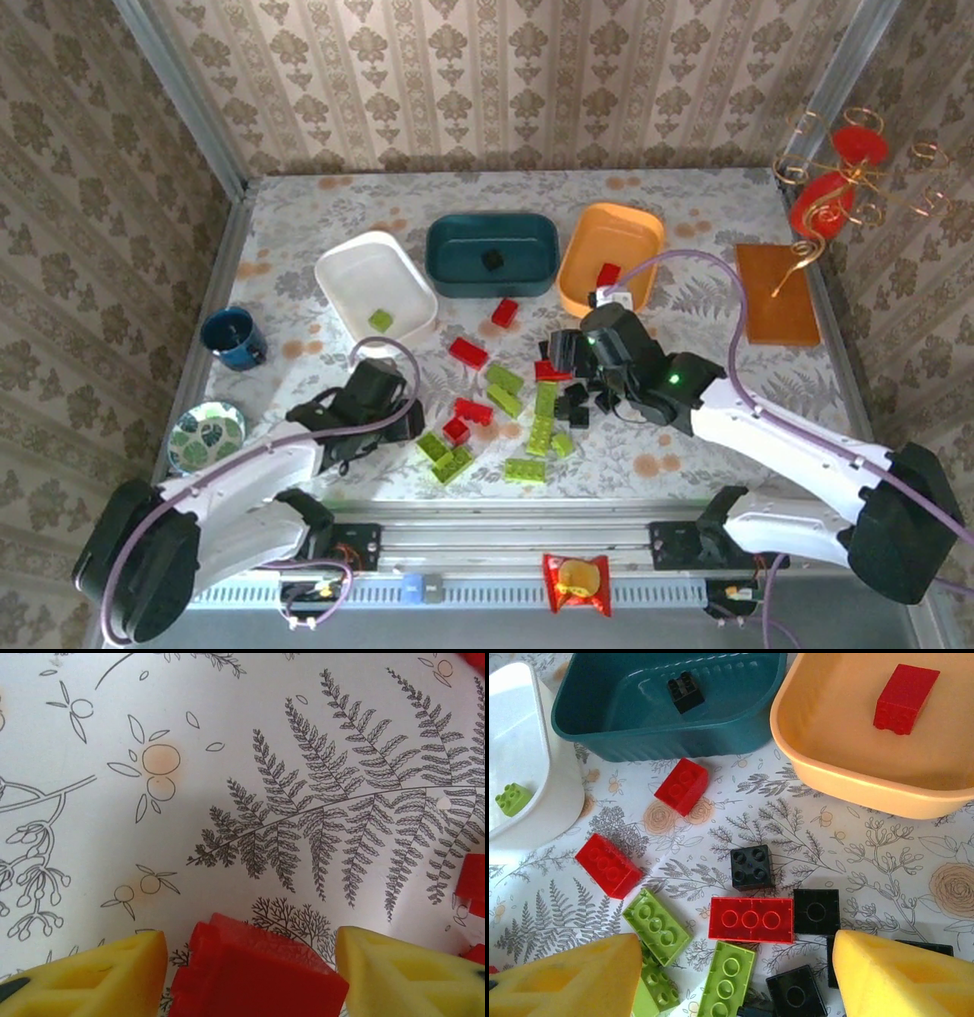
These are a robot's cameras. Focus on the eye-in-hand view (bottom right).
- The loose legos at (750, 919): left or right of the hand?
- Going by the photo, right.
- How far ahead of the fingertips is the loose legos at (750, 919), measured along the gripper's pointing direction?
- 10.5 cm or so.
